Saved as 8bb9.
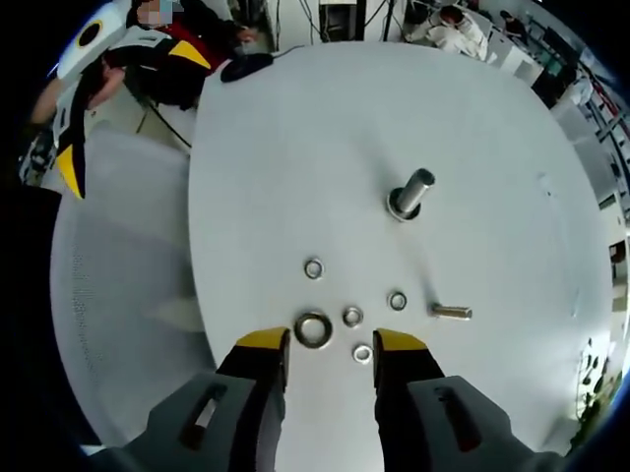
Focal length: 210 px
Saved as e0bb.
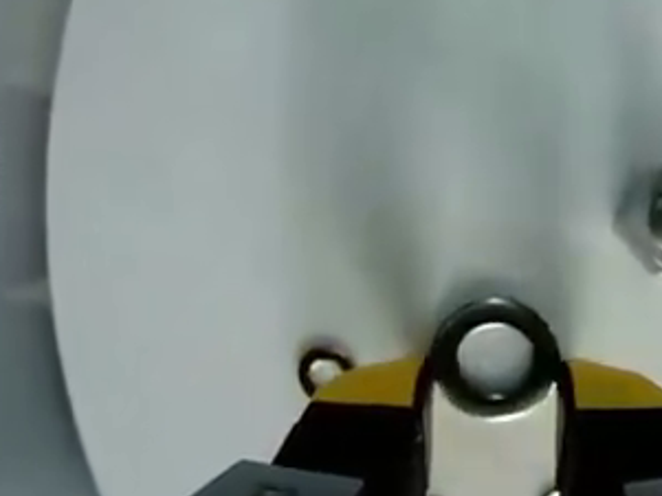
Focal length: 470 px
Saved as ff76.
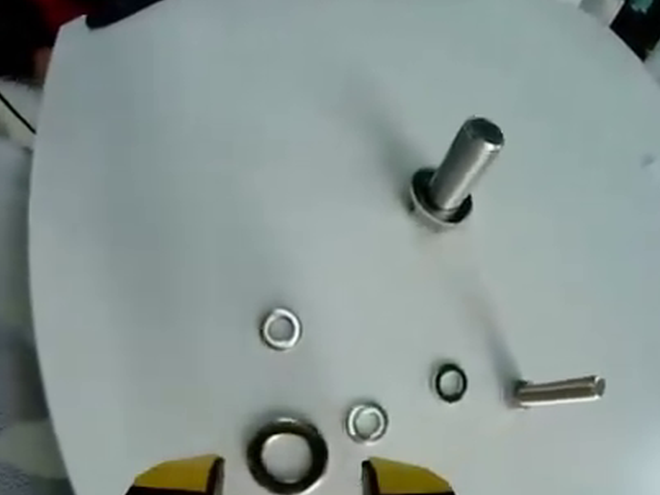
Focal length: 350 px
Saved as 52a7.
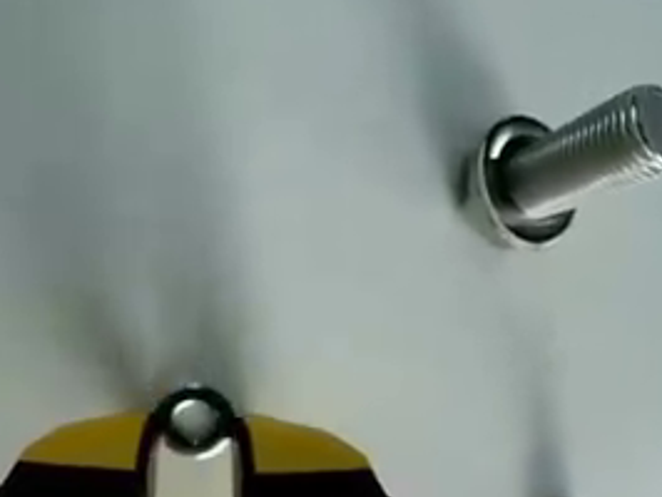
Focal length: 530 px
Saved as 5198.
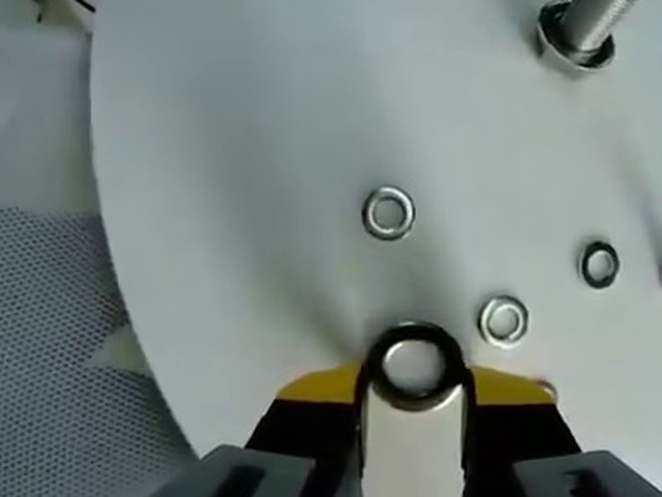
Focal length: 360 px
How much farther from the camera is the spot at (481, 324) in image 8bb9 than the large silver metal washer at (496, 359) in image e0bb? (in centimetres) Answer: 5.0 centimetres
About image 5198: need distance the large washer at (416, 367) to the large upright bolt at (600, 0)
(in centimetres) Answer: around 14.3 centimetres
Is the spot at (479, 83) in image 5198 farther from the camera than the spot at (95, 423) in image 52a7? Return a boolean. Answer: true
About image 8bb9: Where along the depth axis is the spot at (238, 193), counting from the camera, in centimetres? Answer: around 21.7 centimetres
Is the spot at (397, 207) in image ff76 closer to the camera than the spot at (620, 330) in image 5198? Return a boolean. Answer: false
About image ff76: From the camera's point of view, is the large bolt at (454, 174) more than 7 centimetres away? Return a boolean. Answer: true
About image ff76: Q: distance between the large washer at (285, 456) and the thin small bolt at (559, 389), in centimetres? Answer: around 12.3 centimetres
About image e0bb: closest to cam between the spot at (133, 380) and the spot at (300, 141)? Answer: the spot at (300, 141)
